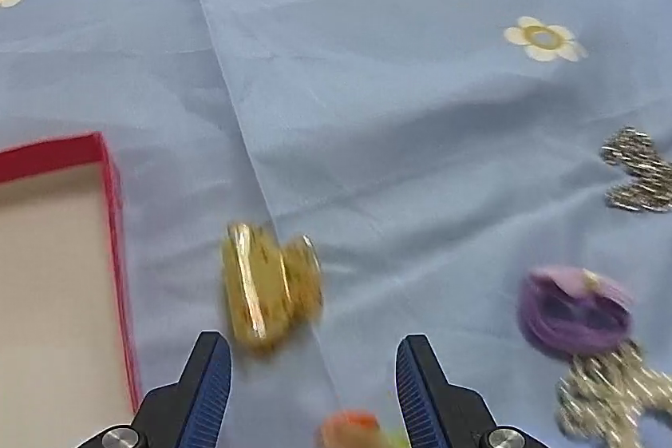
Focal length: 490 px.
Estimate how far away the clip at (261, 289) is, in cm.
16.0
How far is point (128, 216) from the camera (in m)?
0.187
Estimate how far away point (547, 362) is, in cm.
17.1
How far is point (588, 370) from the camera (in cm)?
16.8
